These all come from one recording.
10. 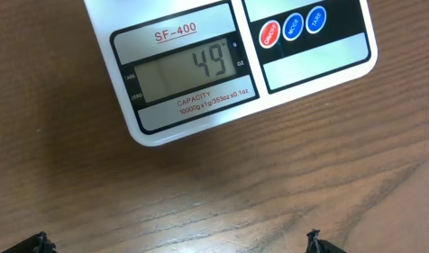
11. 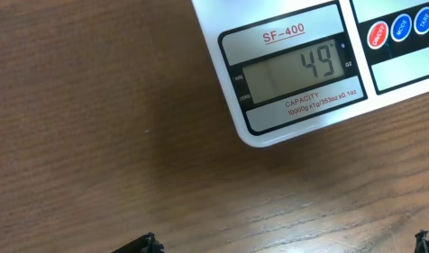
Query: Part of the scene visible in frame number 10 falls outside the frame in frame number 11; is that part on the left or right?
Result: right
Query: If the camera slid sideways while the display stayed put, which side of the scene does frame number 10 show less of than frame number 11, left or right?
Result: left
